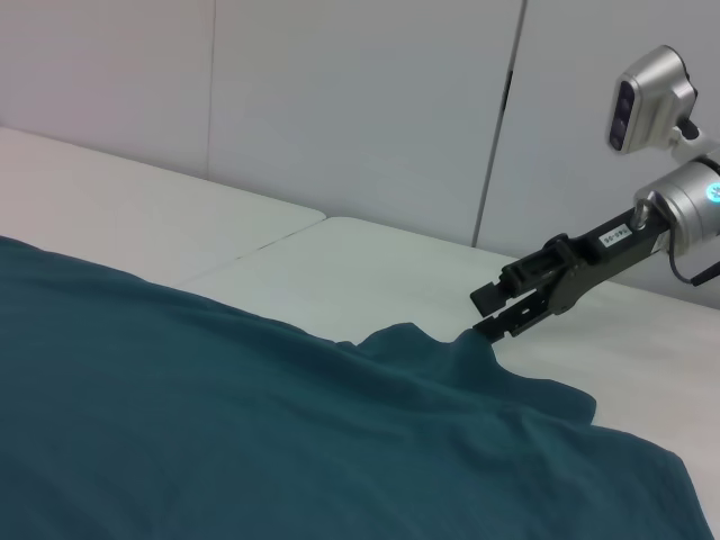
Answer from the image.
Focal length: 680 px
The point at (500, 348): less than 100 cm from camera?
yes
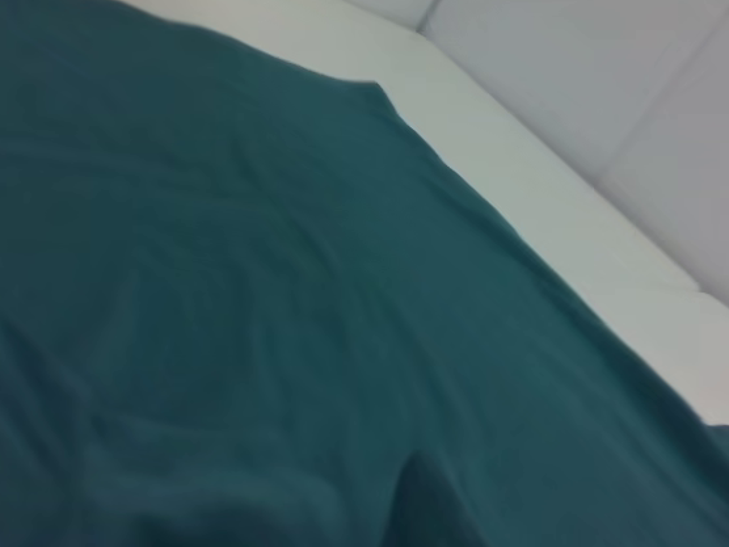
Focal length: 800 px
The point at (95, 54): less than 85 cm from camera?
yes
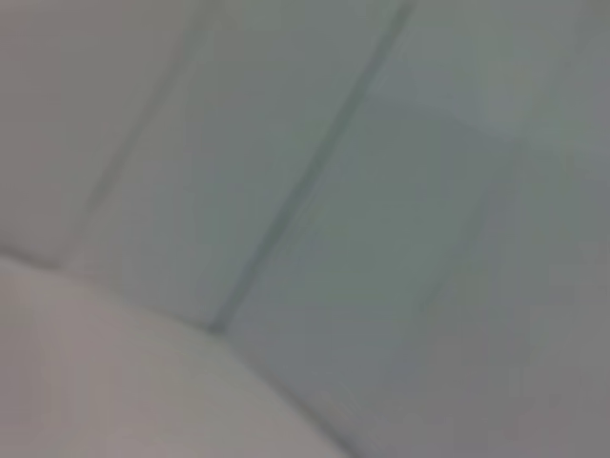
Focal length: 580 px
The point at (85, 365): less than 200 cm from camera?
yes
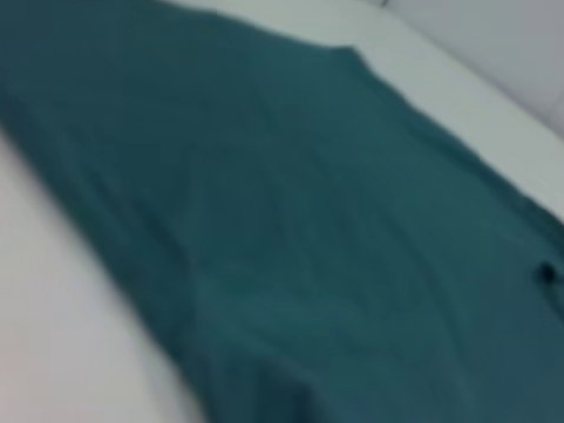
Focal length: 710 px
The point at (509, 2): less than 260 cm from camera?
yes
